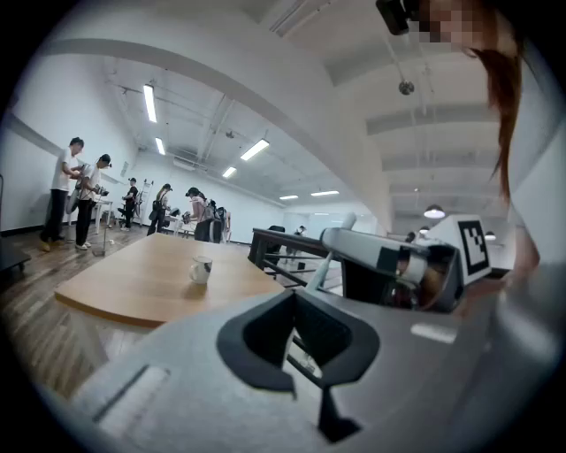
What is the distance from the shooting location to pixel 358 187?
84.02 inches

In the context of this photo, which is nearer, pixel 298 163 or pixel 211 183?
pixel 298 163

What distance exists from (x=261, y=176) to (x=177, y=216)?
3.598 metres

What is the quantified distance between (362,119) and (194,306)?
3.339 metres

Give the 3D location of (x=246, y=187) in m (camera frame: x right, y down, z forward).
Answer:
(-1.642, -1.587, 5.362)

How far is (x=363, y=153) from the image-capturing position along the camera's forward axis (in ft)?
7.132

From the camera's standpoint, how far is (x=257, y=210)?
229.06 inches

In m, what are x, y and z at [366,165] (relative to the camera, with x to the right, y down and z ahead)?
(1.624, -1.201, 2.302)

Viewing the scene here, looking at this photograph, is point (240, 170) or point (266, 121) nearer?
point (266, 121)

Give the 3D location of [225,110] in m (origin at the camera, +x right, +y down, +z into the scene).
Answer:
(-1.269, -2.417, 2.147)

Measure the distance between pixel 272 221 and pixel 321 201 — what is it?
94.39 inches

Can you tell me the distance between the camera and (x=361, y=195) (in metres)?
2.421

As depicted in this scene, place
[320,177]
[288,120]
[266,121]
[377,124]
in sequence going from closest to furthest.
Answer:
1. [288,120]
2. [377,124]
3. [266,121]
4. [320,177]

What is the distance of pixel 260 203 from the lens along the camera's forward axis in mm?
5865

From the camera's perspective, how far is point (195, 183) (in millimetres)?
4280

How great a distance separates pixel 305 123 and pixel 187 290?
1551 mm

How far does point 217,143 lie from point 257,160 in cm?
143.8

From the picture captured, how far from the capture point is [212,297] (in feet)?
1.157

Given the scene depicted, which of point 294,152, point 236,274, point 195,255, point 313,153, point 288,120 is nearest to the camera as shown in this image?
point 236,274

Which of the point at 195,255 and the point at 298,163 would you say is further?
the point at 298,163

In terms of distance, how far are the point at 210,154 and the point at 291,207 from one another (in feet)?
12.528

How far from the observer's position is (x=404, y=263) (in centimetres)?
8.4

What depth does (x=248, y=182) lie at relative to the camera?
17.643 ft
